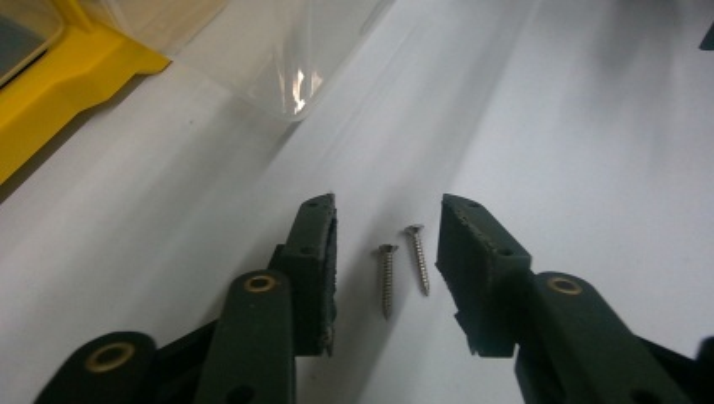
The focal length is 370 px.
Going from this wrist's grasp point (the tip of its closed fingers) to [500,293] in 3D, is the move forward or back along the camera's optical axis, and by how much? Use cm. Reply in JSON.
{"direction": "back", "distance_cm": 4.0}

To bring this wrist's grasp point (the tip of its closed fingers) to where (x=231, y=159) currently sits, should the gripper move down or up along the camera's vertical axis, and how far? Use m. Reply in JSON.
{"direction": "up", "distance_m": 0.024}

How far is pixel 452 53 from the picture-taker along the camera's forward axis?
180 millimetres

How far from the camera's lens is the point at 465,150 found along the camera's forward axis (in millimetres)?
157

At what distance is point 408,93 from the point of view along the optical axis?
0.166 m

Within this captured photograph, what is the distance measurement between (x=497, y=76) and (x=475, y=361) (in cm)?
13.0

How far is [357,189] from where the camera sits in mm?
143

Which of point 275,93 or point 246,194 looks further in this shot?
point 275,93

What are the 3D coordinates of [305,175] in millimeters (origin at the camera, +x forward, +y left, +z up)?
(143, 20, 10)

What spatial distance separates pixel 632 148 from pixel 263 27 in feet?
0.592

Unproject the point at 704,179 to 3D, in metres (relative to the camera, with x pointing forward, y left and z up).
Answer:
(0.164, -0.157, 0.010)

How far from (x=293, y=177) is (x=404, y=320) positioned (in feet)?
0.220

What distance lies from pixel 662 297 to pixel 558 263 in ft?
0.137

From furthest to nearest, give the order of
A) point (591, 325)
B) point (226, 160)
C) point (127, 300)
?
1. point (226, 160)
2. point (127, 300)
3. point (591, 325)

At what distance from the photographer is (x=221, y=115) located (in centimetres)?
15.0

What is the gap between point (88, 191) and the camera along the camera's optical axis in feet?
0.428

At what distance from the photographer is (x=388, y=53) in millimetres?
175

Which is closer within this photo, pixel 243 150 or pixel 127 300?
pixel 127 300

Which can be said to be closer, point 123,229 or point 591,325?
point 591,325

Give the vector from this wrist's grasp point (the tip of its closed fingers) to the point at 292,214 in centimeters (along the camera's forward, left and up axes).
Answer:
(2.3, 3.4, 0.3)

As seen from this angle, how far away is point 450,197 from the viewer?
10.1 centimetres

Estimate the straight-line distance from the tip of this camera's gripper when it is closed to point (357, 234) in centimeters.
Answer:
2.4

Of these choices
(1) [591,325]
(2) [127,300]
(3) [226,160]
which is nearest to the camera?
(1) [591,325]

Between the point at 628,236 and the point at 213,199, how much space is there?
0.165 m

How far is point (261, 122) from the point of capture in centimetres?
15.1

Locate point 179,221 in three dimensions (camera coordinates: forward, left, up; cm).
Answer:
(13.0, 6.3, -0.7)

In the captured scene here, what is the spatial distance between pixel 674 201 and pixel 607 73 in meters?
0.072
